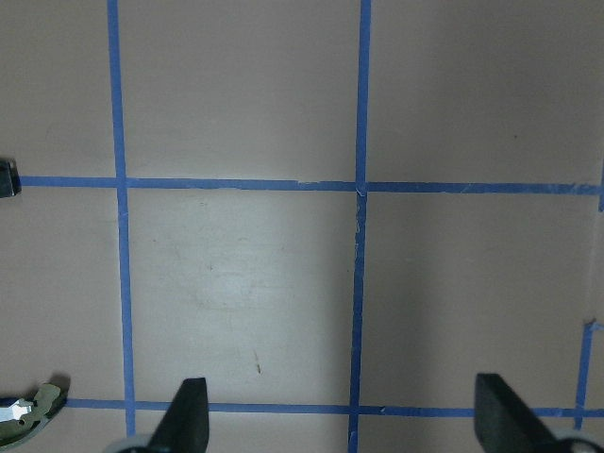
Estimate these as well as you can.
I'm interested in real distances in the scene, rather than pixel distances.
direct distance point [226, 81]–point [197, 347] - 273 millimetres.
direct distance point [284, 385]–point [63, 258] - 265 millimetres.
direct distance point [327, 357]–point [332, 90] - 273 millimetres.
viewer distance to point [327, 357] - 462 millimetres.
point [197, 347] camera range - 462 millimetres.
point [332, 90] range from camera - 423 millimetres.
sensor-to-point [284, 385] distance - 467 millimetres.
